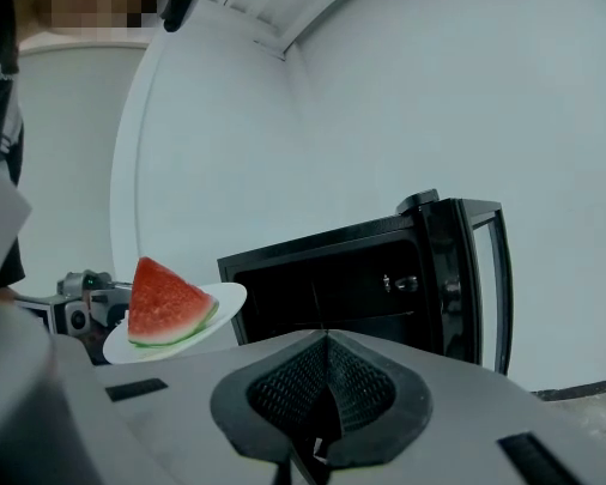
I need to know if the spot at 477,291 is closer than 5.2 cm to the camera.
no
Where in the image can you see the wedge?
167,302
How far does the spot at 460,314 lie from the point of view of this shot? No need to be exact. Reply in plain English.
Its depth is about 14 cm.
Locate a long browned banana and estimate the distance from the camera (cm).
This photo doesn't show any long browned banana.
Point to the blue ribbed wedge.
I can't tell, because I don't see any blue ribbed wedge.
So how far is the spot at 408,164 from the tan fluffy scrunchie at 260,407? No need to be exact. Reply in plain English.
I can't tell, because I don't see any tan fluffy scrunchie.
